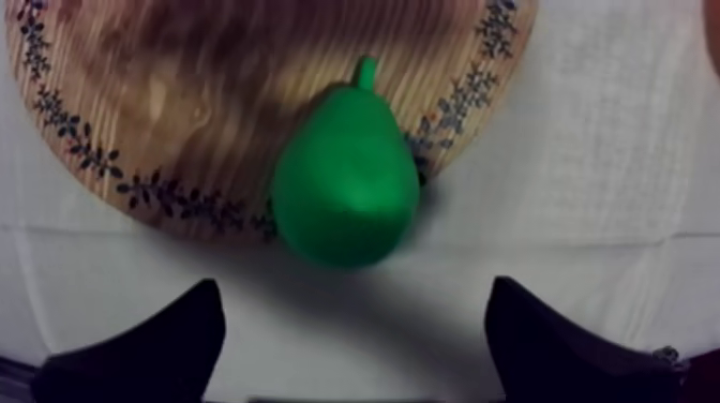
Jaw opening for the pear seen at column 344, row 184 (inches)?
2.3 inches
Compare the depth of the wooden board seen at column 161, row 95 and the pear seen at column 344, row 184. Which is farther?
The wooden board
